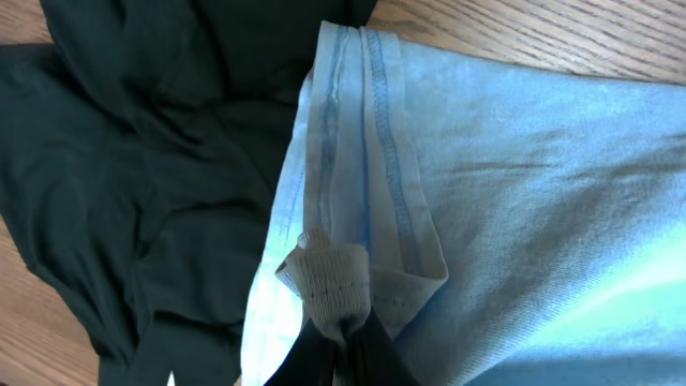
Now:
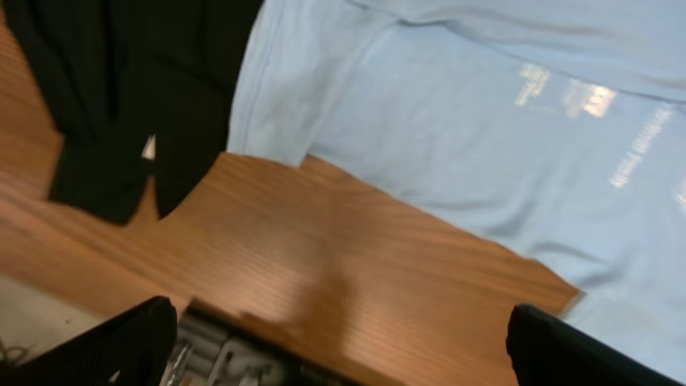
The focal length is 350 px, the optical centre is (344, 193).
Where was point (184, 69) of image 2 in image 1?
[188, 320]
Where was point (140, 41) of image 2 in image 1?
[143, 293]
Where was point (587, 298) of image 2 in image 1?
out of view
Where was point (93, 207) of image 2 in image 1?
out of view
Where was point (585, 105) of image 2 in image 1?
out of view
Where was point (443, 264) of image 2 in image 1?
out of view
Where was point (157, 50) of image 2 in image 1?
[159, 304]
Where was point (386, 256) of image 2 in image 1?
out of view
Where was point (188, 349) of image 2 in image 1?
out of view
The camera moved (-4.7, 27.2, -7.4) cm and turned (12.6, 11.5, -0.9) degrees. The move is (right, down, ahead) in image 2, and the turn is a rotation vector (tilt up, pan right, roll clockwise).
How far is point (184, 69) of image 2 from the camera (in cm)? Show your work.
In image 1: (188, 320)
Lens distortion: small
Corrected for the turn = (188, 320) rotated by (-12.6, -11.5, 0.9) degrees = (63, 438)
Parallax in y = 438 - 69 = 369 px
Pixels from centre = 438 - 193 = 245 px
Depth = (focal length · move down - pixels from centre · move ahead) / parallax = (350 · 27.2 - 245 · (-7.4)) / 369 = (9520 - (-1813)) / 369 = 11333 / 369 = 30.7 cm
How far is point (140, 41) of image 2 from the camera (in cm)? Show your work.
In image 1: (143, 293)
Lens distortion: small
Corrected for the turn = (143, 293) rotated by (-12.6, -11.5, 0.9) degrees = (3, 405)
Parallax in y = 405 - 41 = 364 px
Pixels from centre = 405 - 193 = 212 px
Depth = (focal length · move down - pixels from centre · move ahead) / parallax = (350 · 27.2 - 212 · (-7.4)) / 364 = (9520 - (-1568.8)) / 364 = 11088.8 / 364 = 30.5 cm
